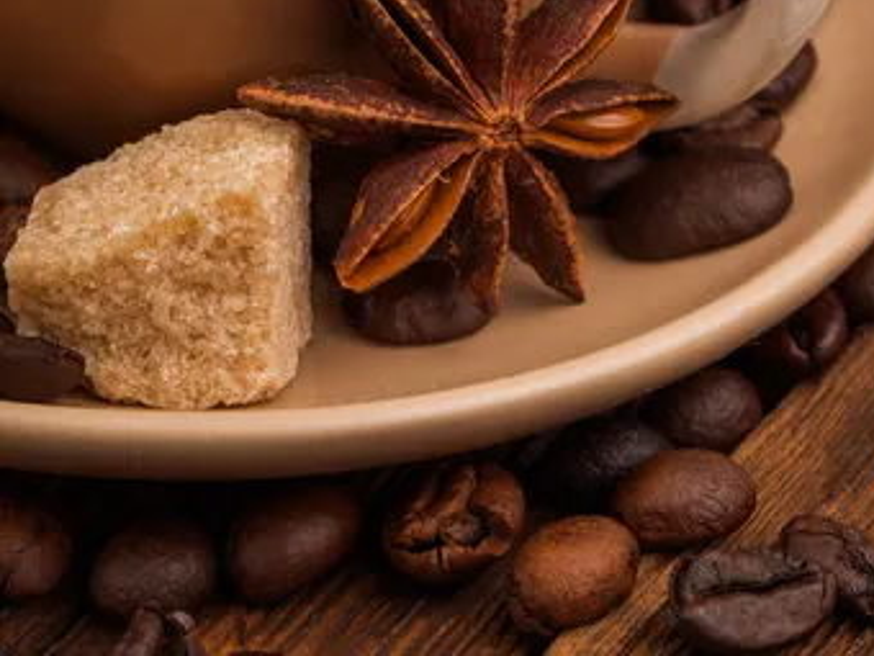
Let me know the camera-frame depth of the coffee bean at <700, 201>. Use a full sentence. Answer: The coffee bean at <700, 201> appears at a camera distance of 244 mm.
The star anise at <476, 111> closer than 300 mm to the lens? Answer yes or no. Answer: Yes.
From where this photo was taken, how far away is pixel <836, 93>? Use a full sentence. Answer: Judging by eye, pixel <836, 93> is 260 mm from the camera.
